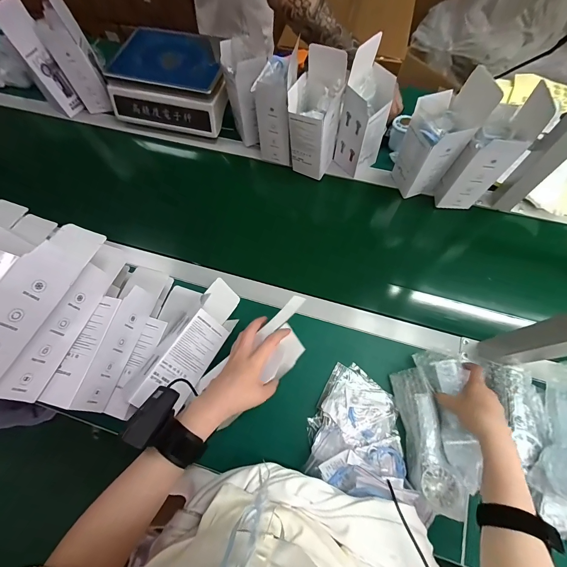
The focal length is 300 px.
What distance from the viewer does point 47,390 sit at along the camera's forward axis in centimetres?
40.8

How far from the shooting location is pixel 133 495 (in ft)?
1.04

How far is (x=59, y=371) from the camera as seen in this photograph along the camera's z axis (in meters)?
0.42

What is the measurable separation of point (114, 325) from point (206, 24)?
32.69 inches

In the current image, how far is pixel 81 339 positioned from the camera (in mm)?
440

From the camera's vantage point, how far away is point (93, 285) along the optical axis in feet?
1.45

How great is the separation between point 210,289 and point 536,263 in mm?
950

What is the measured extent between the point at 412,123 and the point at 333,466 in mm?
599

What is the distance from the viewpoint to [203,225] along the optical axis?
1.03 metres

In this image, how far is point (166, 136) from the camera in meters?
0.82

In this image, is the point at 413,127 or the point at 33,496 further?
the point at 33,496

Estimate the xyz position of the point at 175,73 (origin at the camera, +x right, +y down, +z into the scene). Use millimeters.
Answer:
(-249, -481, 683)

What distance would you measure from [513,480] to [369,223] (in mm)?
627

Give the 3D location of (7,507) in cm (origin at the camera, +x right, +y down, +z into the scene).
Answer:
(-122.0, 99.3, 131.7)

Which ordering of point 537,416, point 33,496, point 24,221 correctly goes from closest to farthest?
point 537,416 < point 24,221 < point 33,496

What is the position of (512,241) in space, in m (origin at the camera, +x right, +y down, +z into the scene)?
(0.707, -0.129, 0.922)

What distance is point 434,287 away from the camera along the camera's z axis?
1.08 m

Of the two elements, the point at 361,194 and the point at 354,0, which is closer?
the point at 361,194

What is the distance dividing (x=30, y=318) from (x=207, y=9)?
85.0cm

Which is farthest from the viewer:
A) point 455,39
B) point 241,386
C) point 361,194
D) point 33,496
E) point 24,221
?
point 33,496

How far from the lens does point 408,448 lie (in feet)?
1.59

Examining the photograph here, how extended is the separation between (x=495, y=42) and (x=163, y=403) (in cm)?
178.2

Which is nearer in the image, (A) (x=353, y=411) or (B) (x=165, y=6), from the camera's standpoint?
(A) (x=353, y=411)
